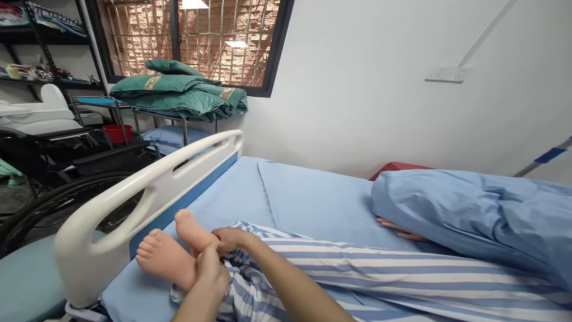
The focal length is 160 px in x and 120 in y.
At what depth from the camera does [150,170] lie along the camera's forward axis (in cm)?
29.5

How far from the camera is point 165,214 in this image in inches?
15.30

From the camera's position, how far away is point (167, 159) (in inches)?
13.54

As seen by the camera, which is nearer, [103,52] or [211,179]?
[211,179]

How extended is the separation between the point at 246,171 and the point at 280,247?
0.505 m

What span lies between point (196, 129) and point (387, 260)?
1.420 metres

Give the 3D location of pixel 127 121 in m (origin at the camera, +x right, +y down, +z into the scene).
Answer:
(-1.971, -0.659, 1.525)

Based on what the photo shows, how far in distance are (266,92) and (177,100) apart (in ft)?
2.254

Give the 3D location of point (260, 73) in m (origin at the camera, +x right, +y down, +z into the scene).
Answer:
(-0.303, -1.418, 1.877)

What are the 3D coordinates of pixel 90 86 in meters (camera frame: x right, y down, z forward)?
(-2.078, -1.068, 1.151)

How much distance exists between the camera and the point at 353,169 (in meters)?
1.482

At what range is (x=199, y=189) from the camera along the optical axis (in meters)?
0.558

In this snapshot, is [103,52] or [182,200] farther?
[103,52]

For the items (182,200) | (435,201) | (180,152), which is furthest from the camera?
(435,201)

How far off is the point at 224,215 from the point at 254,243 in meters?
0.249

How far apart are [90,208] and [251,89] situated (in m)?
1.376

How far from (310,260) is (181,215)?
0.325 metres

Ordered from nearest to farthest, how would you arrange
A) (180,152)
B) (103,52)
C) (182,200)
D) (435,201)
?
(180,152), (182,200), (435,201), (103,52)

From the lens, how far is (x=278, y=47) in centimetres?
103.8

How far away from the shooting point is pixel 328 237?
569mm

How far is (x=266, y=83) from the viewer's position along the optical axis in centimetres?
119.9

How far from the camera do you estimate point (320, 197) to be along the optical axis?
775mm
